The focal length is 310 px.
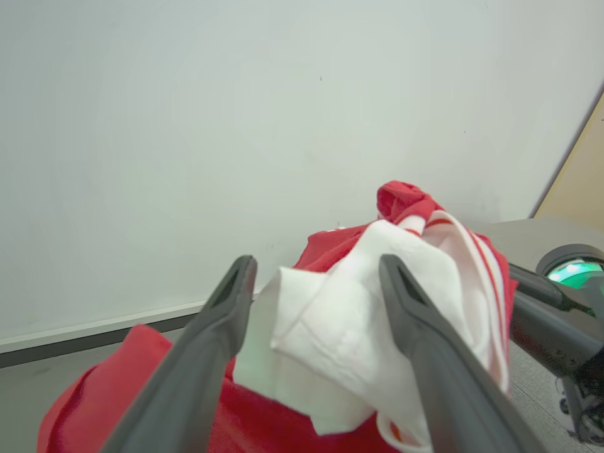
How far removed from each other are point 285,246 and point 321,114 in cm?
33.6

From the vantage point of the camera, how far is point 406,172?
2.978 ft

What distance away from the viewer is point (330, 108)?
68.8cm

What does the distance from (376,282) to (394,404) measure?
0.120ft

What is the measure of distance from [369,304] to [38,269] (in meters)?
0.665

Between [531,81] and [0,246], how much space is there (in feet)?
4.795

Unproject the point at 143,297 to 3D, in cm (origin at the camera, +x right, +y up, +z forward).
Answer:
(-34.8, -15.8, 67.4)

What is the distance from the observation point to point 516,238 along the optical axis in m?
0.706

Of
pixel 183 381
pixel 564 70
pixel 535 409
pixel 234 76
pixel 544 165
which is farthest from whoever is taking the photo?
pixel 544 165

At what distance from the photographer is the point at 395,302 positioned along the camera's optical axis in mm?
85

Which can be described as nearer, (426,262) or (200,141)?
(426,262)

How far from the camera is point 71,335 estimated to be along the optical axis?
2.024 ft

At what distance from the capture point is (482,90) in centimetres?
90.9

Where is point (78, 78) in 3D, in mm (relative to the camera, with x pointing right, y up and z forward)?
(-327, 217, 454)

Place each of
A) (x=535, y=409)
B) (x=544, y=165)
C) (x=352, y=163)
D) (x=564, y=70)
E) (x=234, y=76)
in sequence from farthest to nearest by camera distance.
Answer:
(x=544, y=165) > (x=564, y=70) > (x=352, y=163) > (x=234, y=76) > (x=535, y=409)

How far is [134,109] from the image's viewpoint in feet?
1.665

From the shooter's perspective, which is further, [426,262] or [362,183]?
[362,183]

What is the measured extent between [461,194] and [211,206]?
2.989ft

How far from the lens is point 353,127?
740 mm

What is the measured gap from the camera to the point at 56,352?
2.039ft

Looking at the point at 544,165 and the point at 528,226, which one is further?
the point at 544,165

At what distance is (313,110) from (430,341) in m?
0.660

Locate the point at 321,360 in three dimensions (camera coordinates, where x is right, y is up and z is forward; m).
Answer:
(0.006, -0.039, 0.087)
